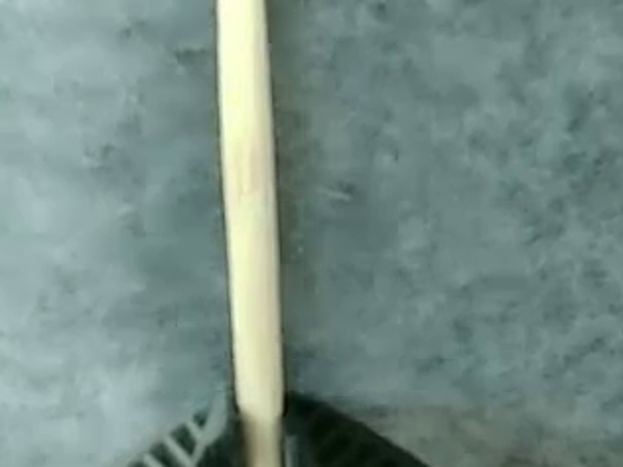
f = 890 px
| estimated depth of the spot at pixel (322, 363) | 12 centimetres |
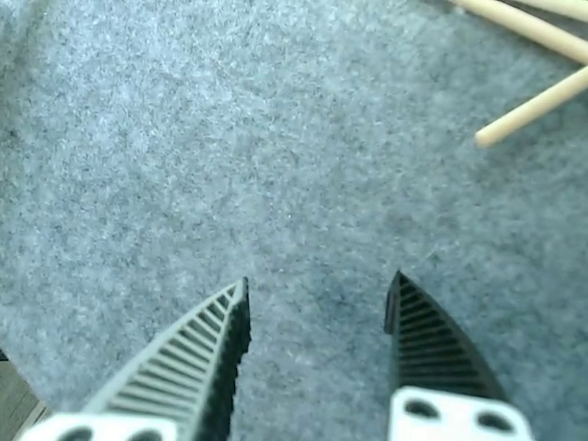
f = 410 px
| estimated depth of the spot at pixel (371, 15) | 14 centimetres |
